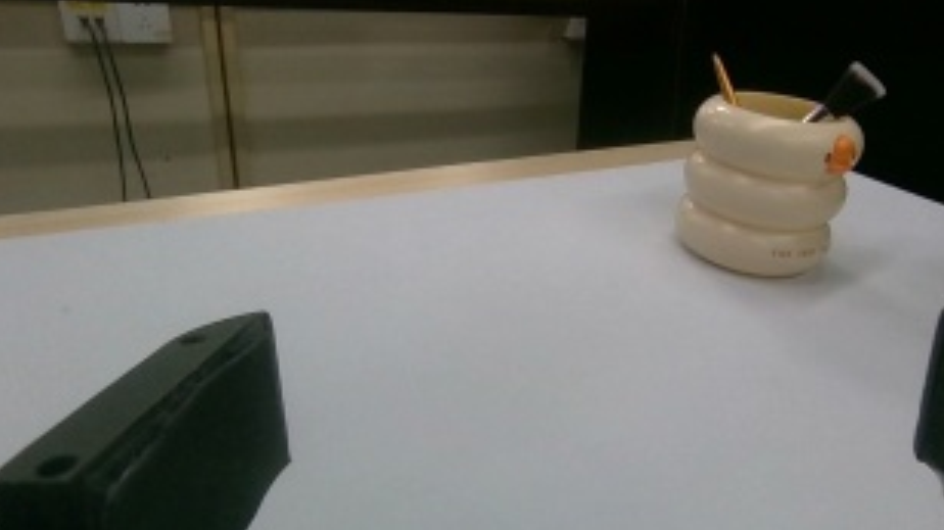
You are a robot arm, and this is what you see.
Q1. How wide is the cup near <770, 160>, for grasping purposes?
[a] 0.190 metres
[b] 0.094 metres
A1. b

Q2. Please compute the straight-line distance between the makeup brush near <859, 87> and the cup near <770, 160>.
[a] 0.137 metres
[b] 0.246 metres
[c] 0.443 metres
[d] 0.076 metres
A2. d

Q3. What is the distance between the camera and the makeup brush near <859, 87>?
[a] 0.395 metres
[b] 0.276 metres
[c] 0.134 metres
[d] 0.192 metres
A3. a

